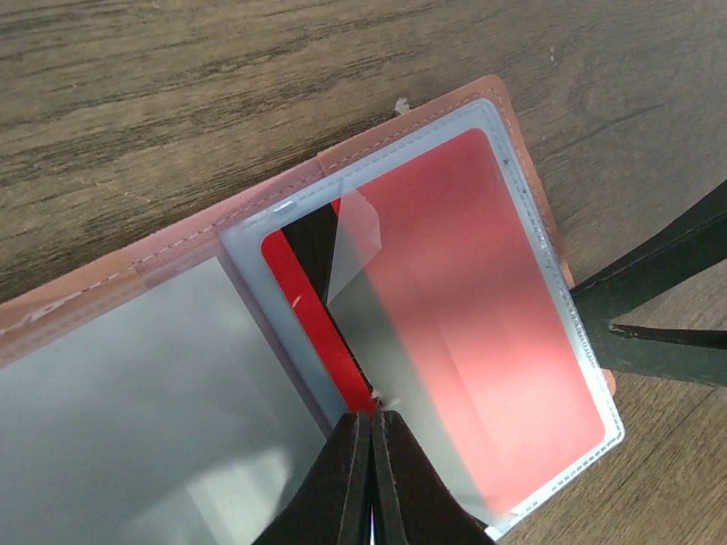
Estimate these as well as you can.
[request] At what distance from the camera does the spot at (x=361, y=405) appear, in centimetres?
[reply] 9.4 cm
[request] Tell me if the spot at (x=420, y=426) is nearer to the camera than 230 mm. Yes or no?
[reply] Yes
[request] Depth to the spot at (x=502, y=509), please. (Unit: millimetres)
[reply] 106 mm
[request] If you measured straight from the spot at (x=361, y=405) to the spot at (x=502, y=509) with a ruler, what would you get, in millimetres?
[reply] 46 mm
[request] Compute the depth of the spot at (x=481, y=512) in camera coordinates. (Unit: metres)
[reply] 0.104 m
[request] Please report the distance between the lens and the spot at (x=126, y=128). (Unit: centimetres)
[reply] 8.2 cm
